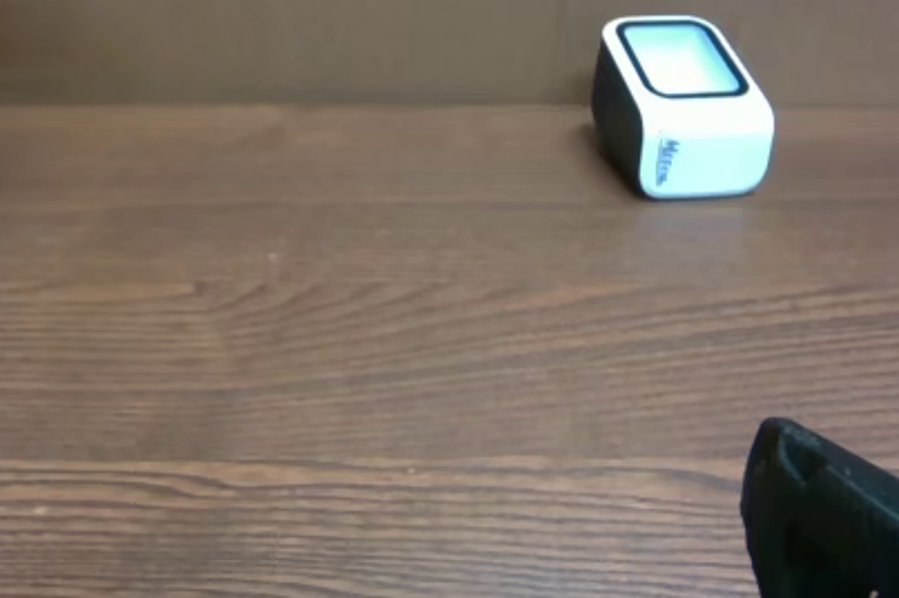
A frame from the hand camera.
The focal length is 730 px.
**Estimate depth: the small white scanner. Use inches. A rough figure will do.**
It's 18 inches away.

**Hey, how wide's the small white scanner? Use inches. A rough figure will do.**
Best guess: 5 inches.

